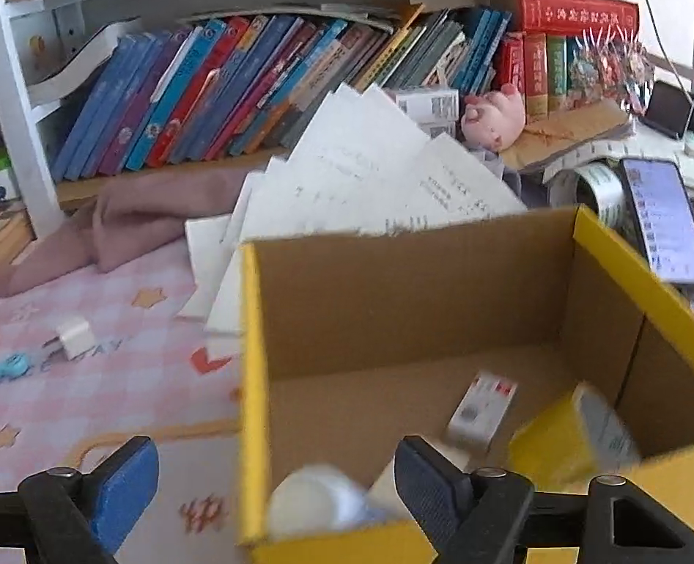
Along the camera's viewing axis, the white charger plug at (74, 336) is 42.2 cm out.
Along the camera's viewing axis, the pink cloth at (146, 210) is 59.1 cm out.
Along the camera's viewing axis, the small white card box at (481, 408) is 34.6 cm out.
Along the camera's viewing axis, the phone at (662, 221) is 49.6 cm out.
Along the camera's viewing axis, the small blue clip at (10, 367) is 40.4 cm out.
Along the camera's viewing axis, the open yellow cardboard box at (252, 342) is 25.5 cm out.
